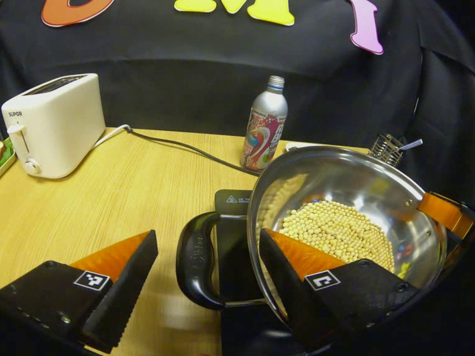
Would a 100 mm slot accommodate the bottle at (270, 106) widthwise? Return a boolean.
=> true
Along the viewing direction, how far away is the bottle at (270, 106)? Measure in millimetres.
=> 288 mm
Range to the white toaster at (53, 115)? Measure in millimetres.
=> 225 mm
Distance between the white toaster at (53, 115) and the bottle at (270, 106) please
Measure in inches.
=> 13.3 in
